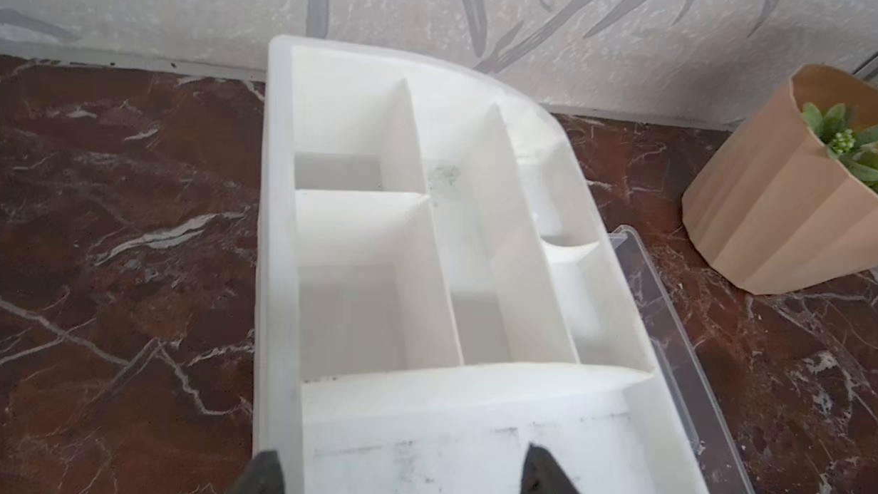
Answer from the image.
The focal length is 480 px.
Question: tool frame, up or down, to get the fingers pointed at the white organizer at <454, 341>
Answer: down

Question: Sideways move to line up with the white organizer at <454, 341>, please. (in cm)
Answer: right: 1.8cm

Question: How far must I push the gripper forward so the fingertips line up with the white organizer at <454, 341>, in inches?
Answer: ~2.4in

